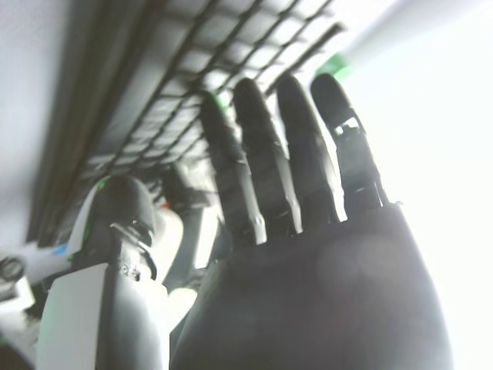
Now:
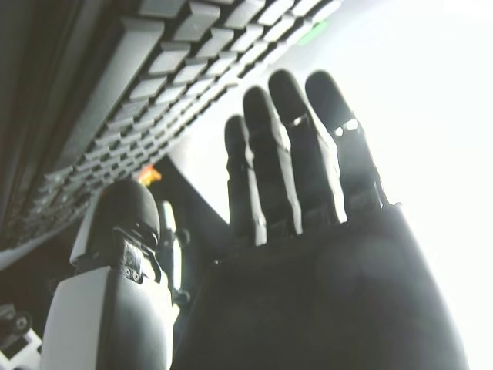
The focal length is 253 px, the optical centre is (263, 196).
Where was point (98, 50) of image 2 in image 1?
[134, 42]
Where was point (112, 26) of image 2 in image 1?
[145, 21]
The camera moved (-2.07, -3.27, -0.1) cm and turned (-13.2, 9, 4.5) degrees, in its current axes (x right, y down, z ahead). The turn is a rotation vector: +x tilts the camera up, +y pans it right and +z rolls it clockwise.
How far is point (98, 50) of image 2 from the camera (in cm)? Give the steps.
Same point in image 1: (134, 42)
Lens distortion: small
With the camera's turn undone = (134, 42) rotated by (13.2, -9, -4.5) degrees = (25, -63)
Parallax in y = -63 - 50 = -113 px
Pixels from centre = -63 - 196 = -259 px
Depth = (focal length * move down - pixels from centre * move ahead) / parallax = (253 * (-3.27) - (-259) * (-0.1)) / (-113) = (-827.31 - 25.9) / (-113) = -853.21 / (-113) = 7.6 cm
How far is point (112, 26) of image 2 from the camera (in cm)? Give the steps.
Same point in image 1: (145, 21)
Lens distortion: small
With the camera's turn undone = (145, 21) rotated by (13.2, -9, -4.5) degrees = (33, -97)
Parallax in y = -97 - 26 = -123 px
Pixels from centre = -97 - 196 = -293 px
Depth = (focal length * move down - pixels from centre * move ahead) / parallax = (253 * (-3.27) - (-293) * (-0.1)) / (-123) = (-827.31 - 29.3) / (-123) = -856.61 / (-123) = 7.0 cm
